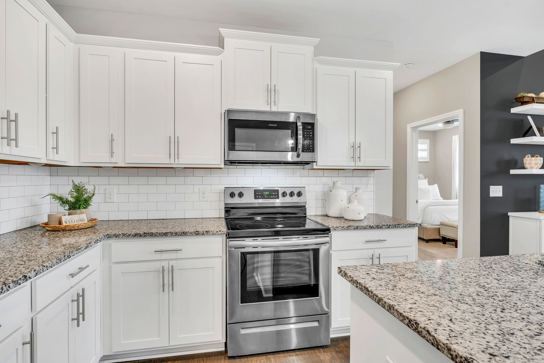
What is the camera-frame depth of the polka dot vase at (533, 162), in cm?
317.8
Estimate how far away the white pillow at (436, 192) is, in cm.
684.0
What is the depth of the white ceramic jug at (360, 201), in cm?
268.8
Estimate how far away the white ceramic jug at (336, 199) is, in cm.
272.3
